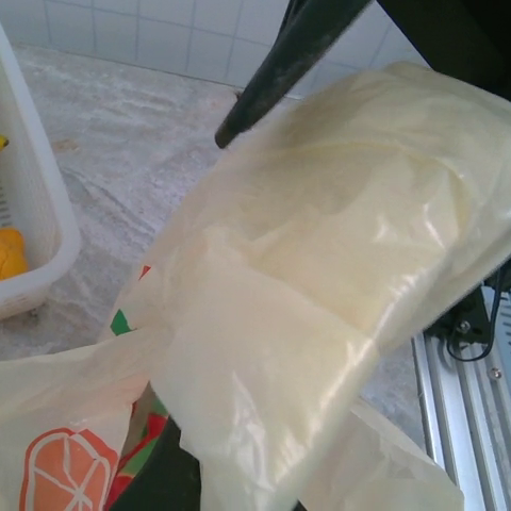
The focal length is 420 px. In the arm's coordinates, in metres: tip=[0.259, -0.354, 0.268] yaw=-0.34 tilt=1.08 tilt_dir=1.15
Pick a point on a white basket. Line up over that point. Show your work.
White basket: at (23, 194)
Where the gripper would land: (157, 497)
Gap right in the image ~ -0.144 m
Gap up in the image ~ 0.248 m
Image right, in the arm's axes = (cos(yaw), sin(yaw)) = (cos(-0.34), sin(-0.34)) = (0.943, -0.333)
Image up, in the arm's axes = (-sin(yaw), cos(yaw)) = (0.333, 0.943)
Move = gap right * image right + gap up * image up = -0.144 * (0.943, -0.333) + 0.248 * (0.333, 0.943) = (-0.053, 0.282) m
Goal = tip + move = (0.259, -0.354) + (-0.053, 0.282) = (0.206, -0.072) m
Distance to move = sqrt((-0.053)**2 + 0.282**2) = 0.287 m
Lined up already (within 0.02 m)? 0.287 >= 0.02, so no
